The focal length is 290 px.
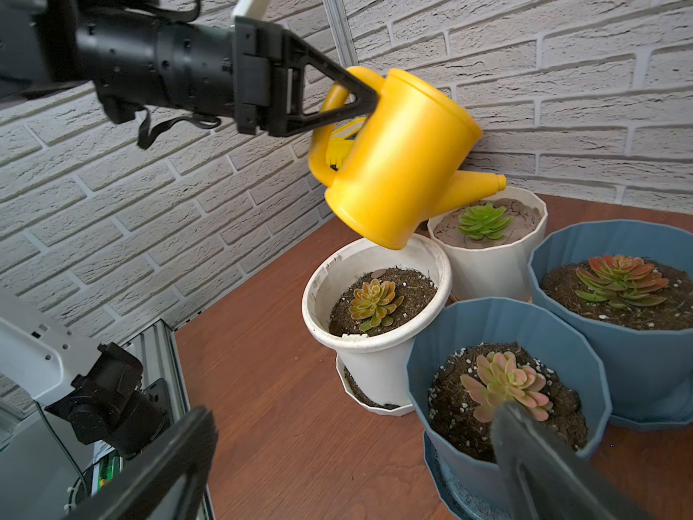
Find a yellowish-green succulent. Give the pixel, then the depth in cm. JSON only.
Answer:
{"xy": [373, 302], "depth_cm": 33.8}

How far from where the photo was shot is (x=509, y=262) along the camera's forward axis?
1.066 ft

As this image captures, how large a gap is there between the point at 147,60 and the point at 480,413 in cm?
34.2

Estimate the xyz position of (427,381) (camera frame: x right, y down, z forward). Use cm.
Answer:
(7.8, 10.9, 27.9)

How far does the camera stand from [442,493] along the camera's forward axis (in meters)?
0.27

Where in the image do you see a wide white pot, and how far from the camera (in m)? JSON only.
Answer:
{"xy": [375, 356], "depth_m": 0.281}

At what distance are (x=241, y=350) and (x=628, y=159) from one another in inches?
28.84

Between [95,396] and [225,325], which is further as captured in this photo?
[225,325]

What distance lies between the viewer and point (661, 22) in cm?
36.5

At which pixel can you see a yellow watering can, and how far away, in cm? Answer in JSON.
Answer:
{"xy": [399, 157], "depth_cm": 22.4}

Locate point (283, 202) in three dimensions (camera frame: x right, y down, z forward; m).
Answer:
(-0.178, -0.151, 0.827)

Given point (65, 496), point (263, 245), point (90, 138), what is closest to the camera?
point (65, 496)

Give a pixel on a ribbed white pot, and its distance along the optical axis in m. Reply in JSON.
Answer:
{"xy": [486, 261], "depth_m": 0.329}

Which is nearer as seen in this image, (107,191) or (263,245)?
(107,191)

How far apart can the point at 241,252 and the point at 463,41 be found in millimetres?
675

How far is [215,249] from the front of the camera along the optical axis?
2.484ft

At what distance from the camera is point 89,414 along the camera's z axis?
0.38 meters

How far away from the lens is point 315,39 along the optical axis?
0.75m

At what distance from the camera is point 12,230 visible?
0.55 metres

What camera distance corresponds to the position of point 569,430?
0.21m

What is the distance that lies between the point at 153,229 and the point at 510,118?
0.78 meters
